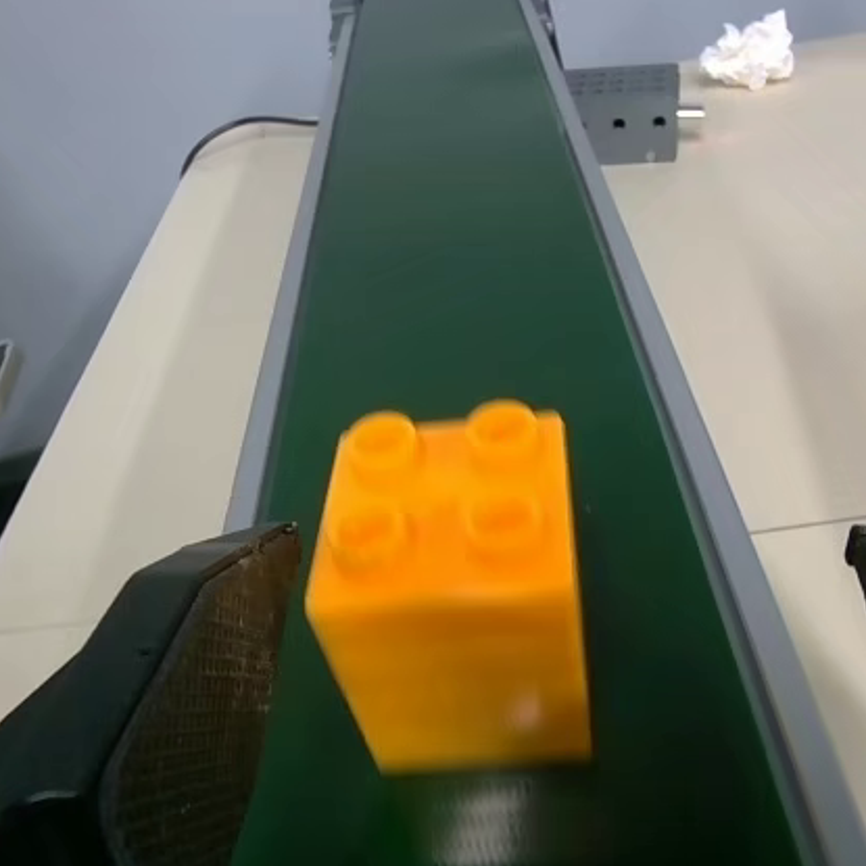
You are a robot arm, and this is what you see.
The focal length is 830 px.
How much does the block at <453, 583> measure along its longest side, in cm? 4.5 cm.
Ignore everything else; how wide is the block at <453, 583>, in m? 0.029 m.
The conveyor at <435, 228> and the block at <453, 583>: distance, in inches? 5.9 in.
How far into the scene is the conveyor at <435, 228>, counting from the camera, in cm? 21.7 cm.
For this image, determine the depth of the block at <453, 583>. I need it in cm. 8.9 cm.
